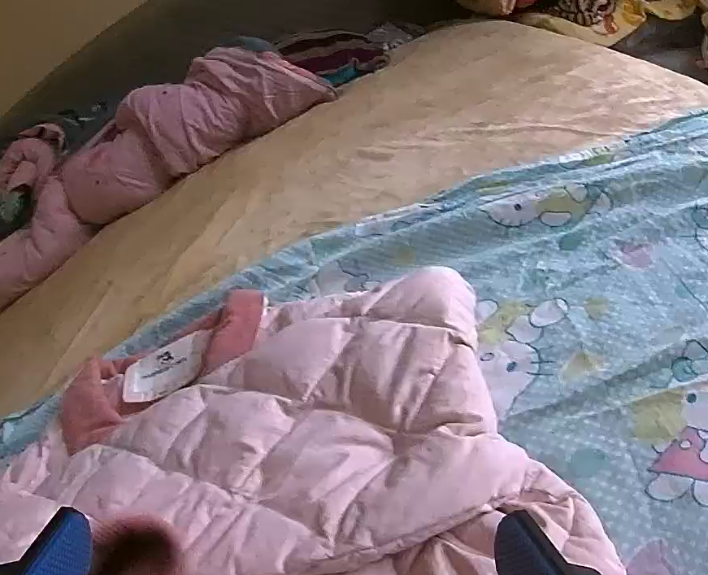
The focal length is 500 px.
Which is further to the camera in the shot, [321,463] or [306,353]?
[306,353]

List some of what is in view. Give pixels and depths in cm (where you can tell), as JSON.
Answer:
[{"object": "bed", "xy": [461, 118], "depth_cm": 73.6}, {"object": "ribbed cuff", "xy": [128, 567]}]

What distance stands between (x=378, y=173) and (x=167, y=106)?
0.780 metres

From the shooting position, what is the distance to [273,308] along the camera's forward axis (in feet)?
1.449

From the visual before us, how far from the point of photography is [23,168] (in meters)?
1.345

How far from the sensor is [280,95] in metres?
1.163

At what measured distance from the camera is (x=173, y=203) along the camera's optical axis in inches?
43.82

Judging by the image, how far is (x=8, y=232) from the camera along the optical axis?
132.9cm

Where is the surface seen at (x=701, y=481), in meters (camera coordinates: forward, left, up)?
(0.191, -0.178, -0.085)

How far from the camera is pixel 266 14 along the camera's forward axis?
1.633m

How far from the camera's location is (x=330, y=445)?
264mm

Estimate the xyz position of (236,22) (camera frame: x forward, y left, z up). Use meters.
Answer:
(1.644, 0.399, 1.010)

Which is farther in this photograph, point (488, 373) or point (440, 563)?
point (488, 373)

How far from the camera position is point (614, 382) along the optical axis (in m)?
0.267

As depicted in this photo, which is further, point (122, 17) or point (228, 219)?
point (122, 17)

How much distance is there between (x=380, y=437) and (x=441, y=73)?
94.9cm

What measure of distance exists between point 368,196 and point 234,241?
209 mm

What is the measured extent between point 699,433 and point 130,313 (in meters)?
0.696
